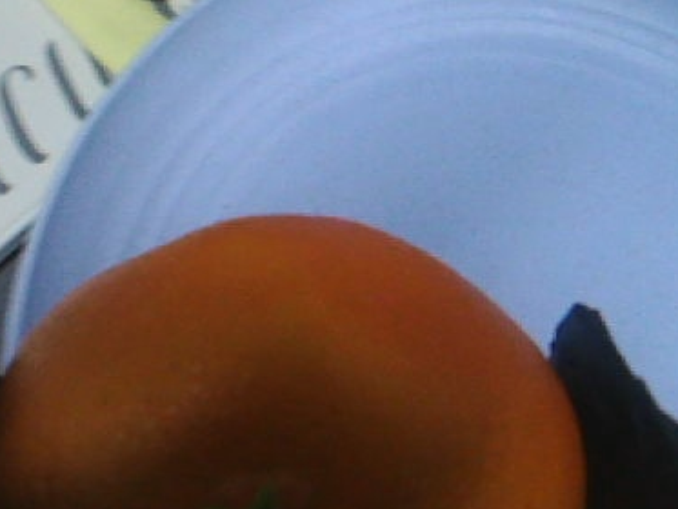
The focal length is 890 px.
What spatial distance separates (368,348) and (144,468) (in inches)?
0.95

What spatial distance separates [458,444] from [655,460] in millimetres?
19

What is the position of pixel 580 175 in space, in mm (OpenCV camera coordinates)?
(62, -21, 233)

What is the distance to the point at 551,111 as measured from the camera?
0.239 meters

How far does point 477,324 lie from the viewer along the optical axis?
0.097 metres

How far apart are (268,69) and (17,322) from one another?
9.2cm

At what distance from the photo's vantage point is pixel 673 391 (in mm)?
213

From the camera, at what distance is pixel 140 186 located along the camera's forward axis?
213 mm

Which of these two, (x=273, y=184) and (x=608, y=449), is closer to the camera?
(x=608, y=449)

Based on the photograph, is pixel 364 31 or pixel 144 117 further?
pixel 364 31

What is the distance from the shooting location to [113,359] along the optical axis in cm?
8.9

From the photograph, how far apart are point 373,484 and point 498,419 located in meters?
0.015

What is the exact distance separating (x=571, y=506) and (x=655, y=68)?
0.169 m

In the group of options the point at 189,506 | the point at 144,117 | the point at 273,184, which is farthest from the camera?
the point at 273,184

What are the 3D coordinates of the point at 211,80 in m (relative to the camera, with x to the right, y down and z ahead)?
(-0.032, -0.044, 0.222)

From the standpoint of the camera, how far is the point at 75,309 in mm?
98

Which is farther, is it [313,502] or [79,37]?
[79,37]

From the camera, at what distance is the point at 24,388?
95 millimetres

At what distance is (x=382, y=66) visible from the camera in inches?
9.61

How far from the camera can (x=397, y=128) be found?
0.238 metres

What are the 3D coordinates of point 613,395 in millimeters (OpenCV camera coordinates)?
(30, 15, 99)

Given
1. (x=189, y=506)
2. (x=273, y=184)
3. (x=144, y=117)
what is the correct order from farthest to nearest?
(x=273, y=184) > (x=144, y=117) > (x=189, y=506)
